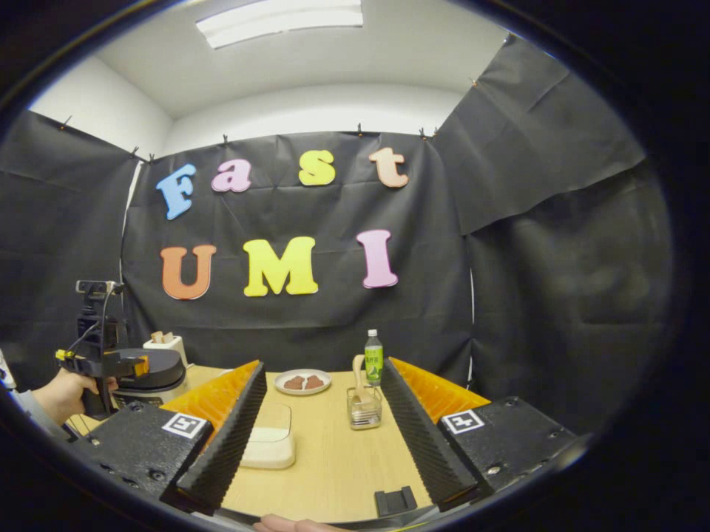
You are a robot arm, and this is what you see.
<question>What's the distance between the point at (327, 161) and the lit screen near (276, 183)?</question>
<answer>Not in the image.</answer>
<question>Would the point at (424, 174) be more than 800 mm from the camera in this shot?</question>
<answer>Yep.</answer>
